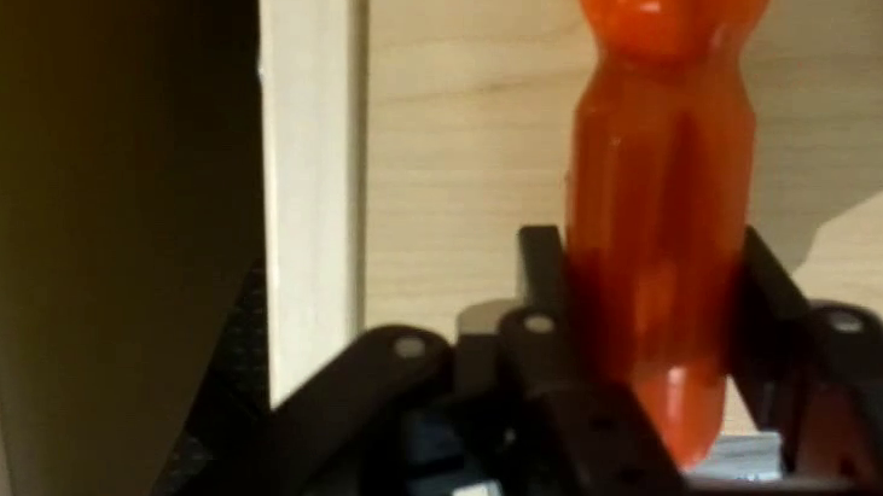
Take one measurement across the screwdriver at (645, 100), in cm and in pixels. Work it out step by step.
Physical size ≈ 2.7 cm
Edge pixels: (583, 94), (752, 112)
Size in pixels = sqrt((752 - 583)^2 + (112 - 94)^2) = 170 px
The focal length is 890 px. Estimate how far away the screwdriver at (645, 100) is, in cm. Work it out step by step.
Distance from the camera = focal length * physical size / size in pixels = 890 * 2.7 / 170 = 14.1 cm
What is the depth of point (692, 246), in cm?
14.0
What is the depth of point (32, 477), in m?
0.264
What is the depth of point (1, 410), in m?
0.245
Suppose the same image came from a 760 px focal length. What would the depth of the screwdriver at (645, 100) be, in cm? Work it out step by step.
Distance from the camera = focal length * physical size / size in pixels = 760 * 2.7 / 170 = 12.1 cm
